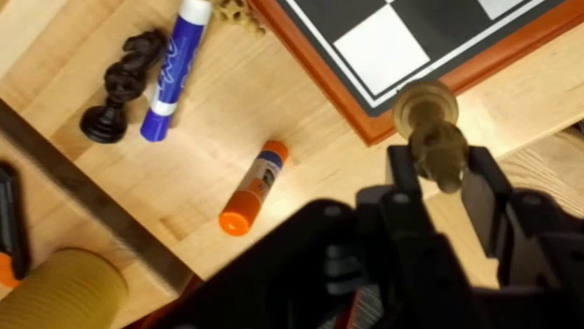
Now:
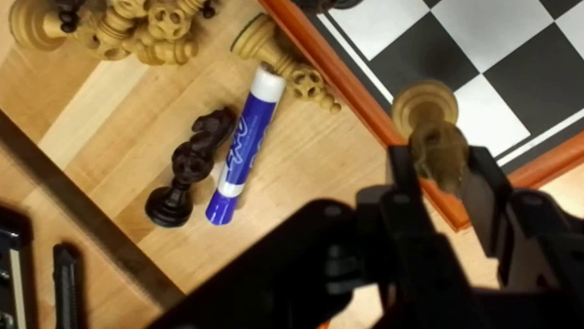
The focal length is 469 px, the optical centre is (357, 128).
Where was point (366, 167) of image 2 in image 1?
[291, 89]
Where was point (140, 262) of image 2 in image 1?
[78, 180]
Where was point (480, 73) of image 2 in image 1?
[388, 3]
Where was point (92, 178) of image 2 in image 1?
[23, 97]
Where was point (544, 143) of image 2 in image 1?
[441, 68]
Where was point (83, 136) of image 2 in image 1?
[11, 54]
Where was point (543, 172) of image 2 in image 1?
hidden
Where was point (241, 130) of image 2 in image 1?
[171, 51]
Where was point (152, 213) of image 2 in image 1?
[87, 130]
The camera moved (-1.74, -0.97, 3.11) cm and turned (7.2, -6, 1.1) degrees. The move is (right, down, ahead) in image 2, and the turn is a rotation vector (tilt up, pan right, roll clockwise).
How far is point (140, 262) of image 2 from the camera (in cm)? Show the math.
In image 1: (78, 180)
Lens distortion: small
With the camera's turn undone = (78, 180) rotated by (-7.2, 6, -1.1) degrees = (137, 241)
Parallax in y = 241 − 262 = -21 px
Pixels from centre = 241 − 128 = 113 px
Depth = (focal length × move down − pixels from centre × move ahead) / parallax = (469 × (-0.97) − 113 × 3.11) / (-21) = (-454.93 − 351.43) / (-21) = -806.36 / (-21) = 38.4 cm
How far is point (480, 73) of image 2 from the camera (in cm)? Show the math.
In image 1: (388, 3)
Lens distortion: small
With the camera's turn undone = (388, 3) rotated by (-7.2, 6, -1.1) degrees = (435, 62)
Parallax in x = 435 − 480 = -45 px
Pixels from centre = 435 − 357 = 78 px
Depth = (focal length × move right − pixels from centre × move ahead) / parallax = (469 × (-1.74) − 78 × 3.11) / (-45) = (-816.06 − 242.58) / (-45) = -1058.64 / (-45) = 23.5 cm
